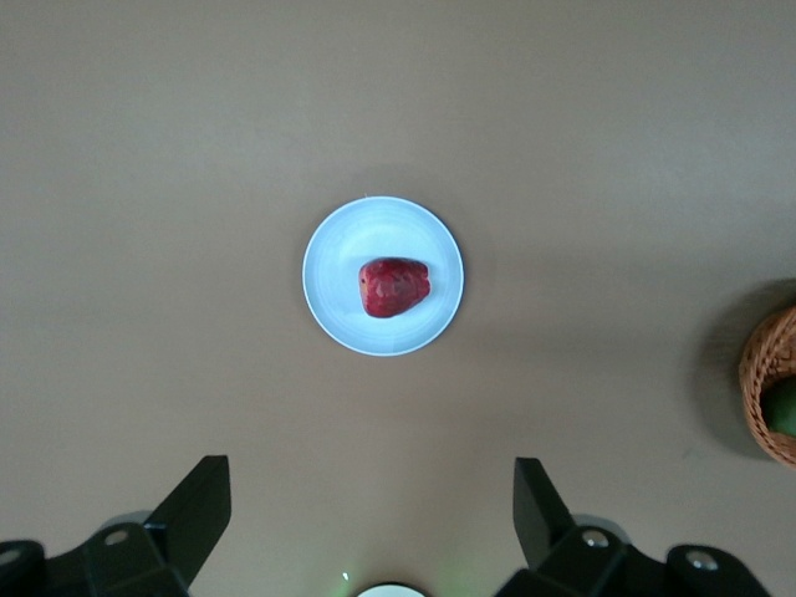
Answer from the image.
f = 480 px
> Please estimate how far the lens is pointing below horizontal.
78 deg
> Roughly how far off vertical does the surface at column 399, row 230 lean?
83 deg
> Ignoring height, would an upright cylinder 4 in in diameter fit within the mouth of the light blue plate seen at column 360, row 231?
yep
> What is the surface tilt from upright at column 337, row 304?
75 deg
